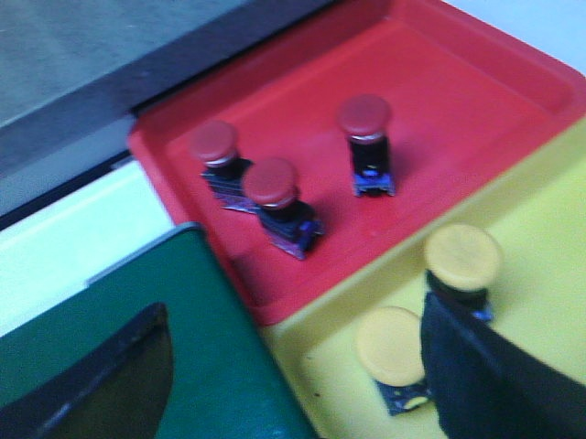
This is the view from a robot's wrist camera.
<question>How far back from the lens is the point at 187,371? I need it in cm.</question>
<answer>24.2 cm</answer>
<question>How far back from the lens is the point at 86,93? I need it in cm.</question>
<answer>37.3 cm</answer>
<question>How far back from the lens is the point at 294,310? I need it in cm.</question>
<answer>28.8 cm</answer>
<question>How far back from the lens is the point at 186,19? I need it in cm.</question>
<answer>39.3 cm</answer>
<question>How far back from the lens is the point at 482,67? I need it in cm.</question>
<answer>40.8 cm</answer>
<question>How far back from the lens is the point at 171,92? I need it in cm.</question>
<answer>42.5 cm</answer>
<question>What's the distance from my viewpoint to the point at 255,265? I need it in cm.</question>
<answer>34.7 cm</answer>
